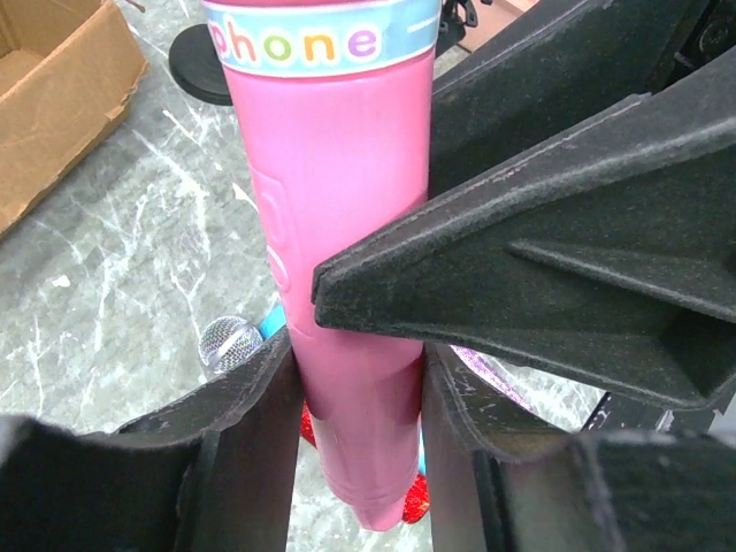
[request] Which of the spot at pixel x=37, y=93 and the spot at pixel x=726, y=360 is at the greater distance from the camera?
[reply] spot at pixel x=37, y=93
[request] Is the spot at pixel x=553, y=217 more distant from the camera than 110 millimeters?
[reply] no
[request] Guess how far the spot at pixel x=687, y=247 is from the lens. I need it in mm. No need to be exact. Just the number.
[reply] 87
